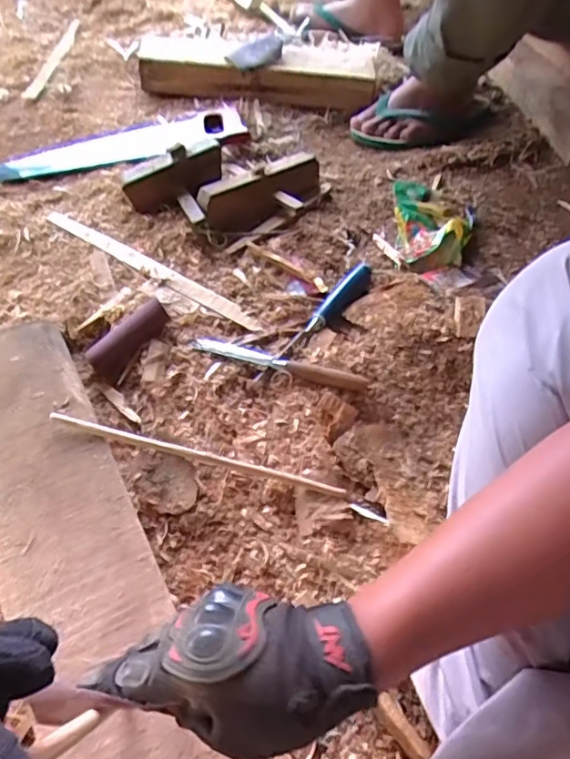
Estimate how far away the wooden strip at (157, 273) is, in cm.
72.9
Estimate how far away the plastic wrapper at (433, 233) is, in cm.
75.9
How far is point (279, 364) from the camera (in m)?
0.63
